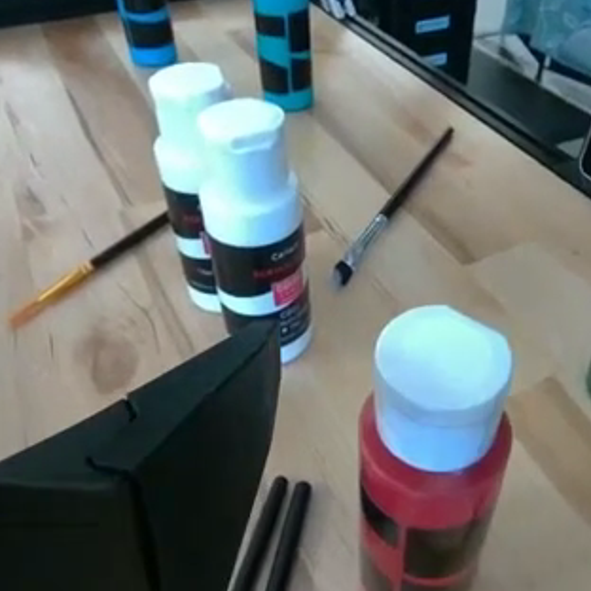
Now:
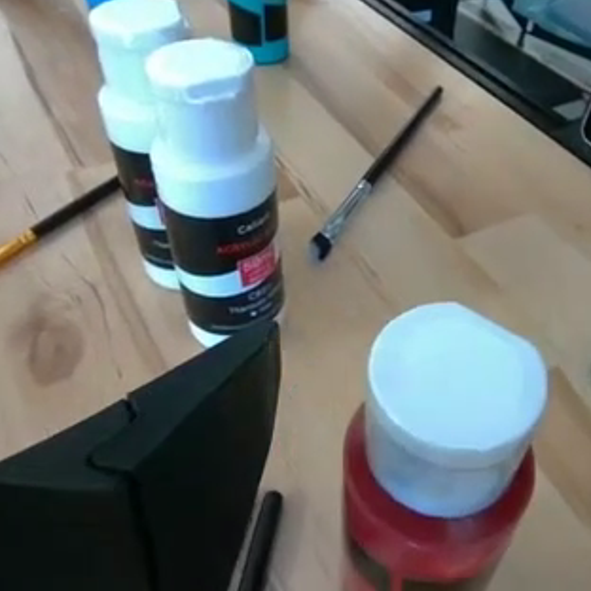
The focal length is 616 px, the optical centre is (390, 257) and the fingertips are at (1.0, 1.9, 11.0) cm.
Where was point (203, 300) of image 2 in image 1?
[241, 318]
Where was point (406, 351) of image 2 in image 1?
[403, 340]
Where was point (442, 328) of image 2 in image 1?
[430, 323]
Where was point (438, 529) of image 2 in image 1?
[435, 481]
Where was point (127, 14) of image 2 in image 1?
[180, 80]
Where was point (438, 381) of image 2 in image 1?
[429, 364]
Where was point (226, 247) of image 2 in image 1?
[261, 271]
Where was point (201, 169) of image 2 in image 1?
[241, 206]
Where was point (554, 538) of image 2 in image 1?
[546, 519]
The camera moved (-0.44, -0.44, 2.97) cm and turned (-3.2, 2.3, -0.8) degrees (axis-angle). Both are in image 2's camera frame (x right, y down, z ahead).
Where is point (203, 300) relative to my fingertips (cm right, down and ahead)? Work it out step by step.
Match in image 1: (241, 318)
Lens distortion: small
With the camera's turn undone = (241, 318) rotated by (3.2, -2.3, 0.8) degrees = (215, 282)
Shift in y = 282 - 300 = -18 px
Pixels from centre = 282 - 257 = 25 px
Depth = (focal length * move down - pixels from centre * move ahead) / shift = (616 * (-0.44) - 25 * 2.97) / (-18) = (-271.04 - 74.25) / (-18) = -345.29 / (-18) = 19.2 cm
Right of the camera = (x - centre x) * depth / focal length = (203 - 390) * 19.2 / 616 = -5.8 cm
Down from the camera = (y - centre y) * depth / focal length = (300 - 257) * 19.2 / 616 = 1.3 cm
From the fingertips = (right, down, depth) - fingertips = (-5.8, 1.3, 19.2) - (1.0, 1.9, 11.0) = (-6.8, -0.6, 8.2) cm
If I closed now, would that point be between the fingertips? no
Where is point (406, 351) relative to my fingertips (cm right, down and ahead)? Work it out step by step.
Match in image 1: (403, 340)
Lens distortion: small
With the camera's turn undone = (403, 340) rotated by (3.2, -2.3, 0.8) degrees = (377, 305)
Shift in y = 305 - 351 = -46 px
Pixels from centre = 305 - 257 = 48 px
Depth = (focal length * move down - pixels from centre * move ahead) / shift = (616 * (-0.44) - 48 * 2.97) / (-46) = (-271.04 - 142.56) / (-46) = -413.6 / (-46) = 9.0 cm
Right of the camera = (x - centre x) * depth / focal length = (406 - 390) * 9.0 / 616 = 0.2 cm
Down from the camera = (y - centre y) * depth / focal length = (351 - 257) * 9.0 / 616 = 1.4 cm
From the fingertips = (right, down, depth) - fingertips = (0.2, 1.4, 9.0) - (1.0, 1.9, 11.0) = (-0.8, -0.5, -2.0) cm
If I closed now, would that point be between the fingertips? maybe
